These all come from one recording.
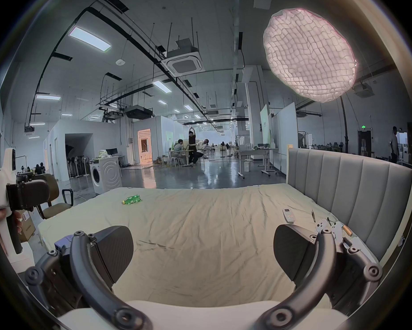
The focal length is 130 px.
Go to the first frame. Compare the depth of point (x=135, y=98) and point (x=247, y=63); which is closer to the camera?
point (x=247, y=63)
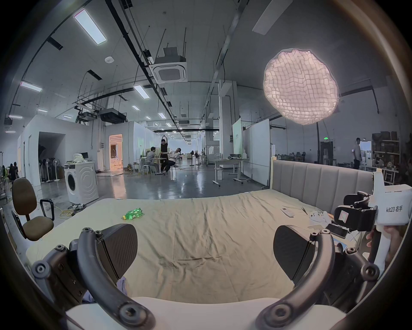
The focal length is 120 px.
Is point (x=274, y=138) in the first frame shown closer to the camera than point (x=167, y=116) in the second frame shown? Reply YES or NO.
YES
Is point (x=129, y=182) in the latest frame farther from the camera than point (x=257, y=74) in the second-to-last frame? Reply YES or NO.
NO
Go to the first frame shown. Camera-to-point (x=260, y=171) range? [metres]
about 3.85 m
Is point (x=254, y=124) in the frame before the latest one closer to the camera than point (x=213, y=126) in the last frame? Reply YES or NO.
YES
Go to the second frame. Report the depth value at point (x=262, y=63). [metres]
about 3.94 m
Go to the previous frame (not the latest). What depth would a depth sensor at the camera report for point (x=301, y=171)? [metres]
about 0.83 m
